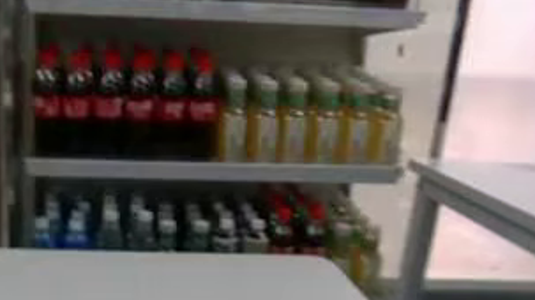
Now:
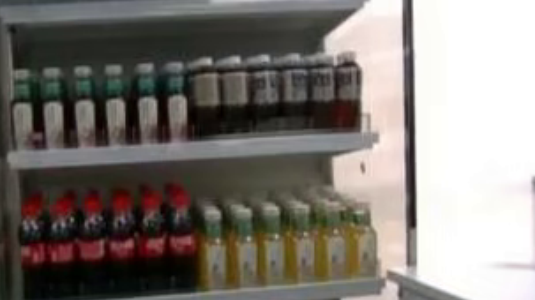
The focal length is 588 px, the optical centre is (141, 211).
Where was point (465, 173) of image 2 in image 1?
[501, 69]
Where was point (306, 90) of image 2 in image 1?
out of view
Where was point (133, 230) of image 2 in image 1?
[152, 91]
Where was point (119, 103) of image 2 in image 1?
out of view
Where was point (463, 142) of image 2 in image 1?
[507, 34]
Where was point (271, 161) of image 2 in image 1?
[302, 33]
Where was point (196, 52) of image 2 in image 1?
out of view
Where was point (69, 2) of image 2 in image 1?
out of view
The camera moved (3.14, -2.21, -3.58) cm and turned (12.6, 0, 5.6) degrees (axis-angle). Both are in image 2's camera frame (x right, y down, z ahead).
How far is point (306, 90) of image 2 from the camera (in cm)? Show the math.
Same point in image 1: out of view, so can't triangulate
Depth ≈ 140.0 cm
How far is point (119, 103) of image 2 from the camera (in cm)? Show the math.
Same point in image 1: out of view, so can't triangulate
Depth ≈ 136.9 cm
